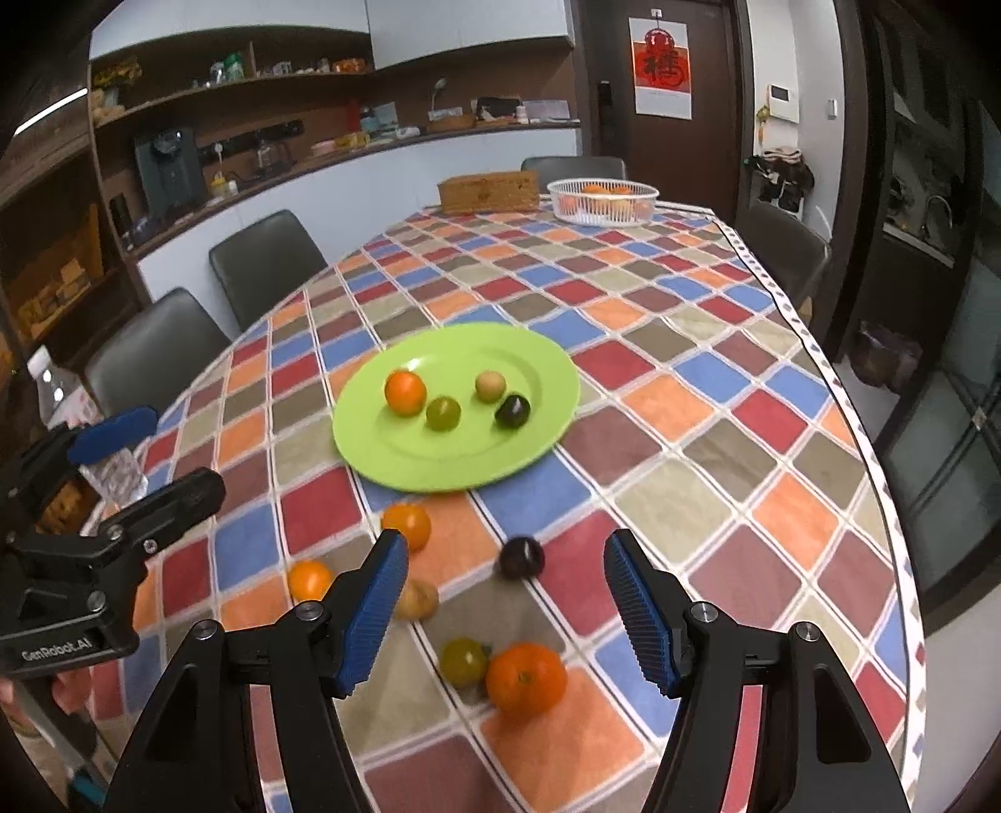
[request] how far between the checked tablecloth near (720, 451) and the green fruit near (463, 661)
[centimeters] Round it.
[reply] The distance is about 25 cm.
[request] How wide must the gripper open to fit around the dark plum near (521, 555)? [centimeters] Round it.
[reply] Just about 3 cm.
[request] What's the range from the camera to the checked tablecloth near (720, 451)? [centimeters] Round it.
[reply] That's 28 cm.
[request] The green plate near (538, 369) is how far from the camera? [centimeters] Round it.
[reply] Roughly 35 cm.
